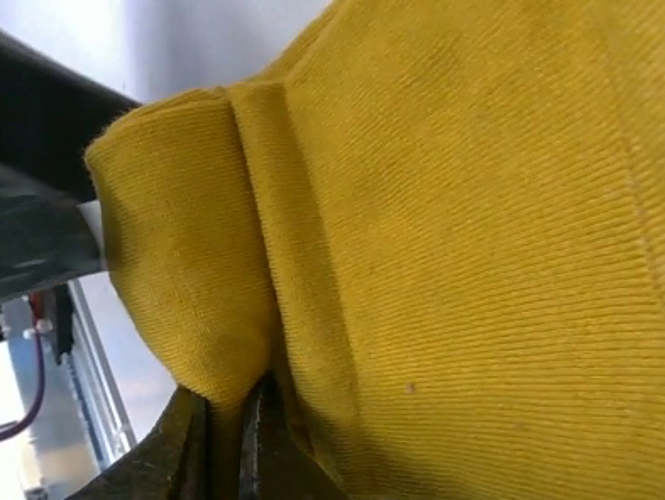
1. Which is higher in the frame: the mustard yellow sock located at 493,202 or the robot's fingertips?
the mustard yellow sock located at 493,202
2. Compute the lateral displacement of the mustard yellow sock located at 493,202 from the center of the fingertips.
right by 35 millimeters
